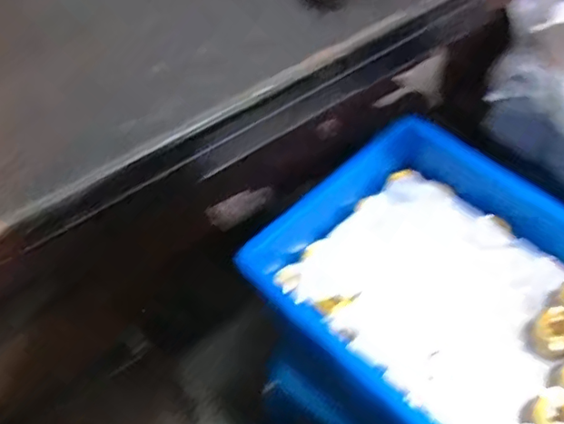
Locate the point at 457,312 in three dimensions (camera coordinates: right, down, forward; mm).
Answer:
(175, 100, 550)

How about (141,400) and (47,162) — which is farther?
(141,400)

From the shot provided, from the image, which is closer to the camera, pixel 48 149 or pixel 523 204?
pixel 48 149

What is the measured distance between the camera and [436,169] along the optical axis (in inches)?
24.62

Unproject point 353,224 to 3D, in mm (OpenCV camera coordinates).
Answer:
(81, 14, 622)

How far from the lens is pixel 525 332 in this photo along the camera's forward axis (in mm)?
533

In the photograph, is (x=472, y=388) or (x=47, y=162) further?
(x=472, y=388)

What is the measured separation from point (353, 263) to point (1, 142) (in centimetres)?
33.9

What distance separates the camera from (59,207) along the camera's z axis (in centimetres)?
37.9

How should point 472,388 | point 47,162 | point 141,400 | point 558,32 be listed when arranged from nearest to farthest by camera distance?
point 47,162 → point 472,388 → point 558,32 → point 141,400

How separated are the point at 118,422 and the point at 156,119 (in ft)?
2.064

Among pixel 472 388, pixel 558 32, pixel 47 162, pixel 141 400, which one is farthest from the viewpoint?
pixel 141 400

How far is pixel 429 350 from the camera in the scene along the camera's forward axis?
539 mm

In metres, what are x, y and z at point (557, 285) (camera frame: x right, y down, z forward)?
(0.279, 0.075, 0.546)

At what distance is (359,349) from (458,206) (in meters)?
0.192

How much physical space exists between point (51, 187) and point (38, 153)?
3.8 cm

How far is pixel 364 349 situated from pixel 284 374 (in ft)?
0.350

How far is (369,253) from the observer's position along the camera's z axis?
60.0 cm

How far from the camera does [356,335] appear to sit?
0.558 meters

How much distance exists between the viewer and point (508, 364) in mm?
523

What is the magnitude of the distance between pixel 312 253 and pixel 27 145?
297 mm

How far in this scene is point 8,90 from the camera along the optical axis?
454 millimetres

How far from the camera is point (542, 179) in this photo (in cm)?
66.2
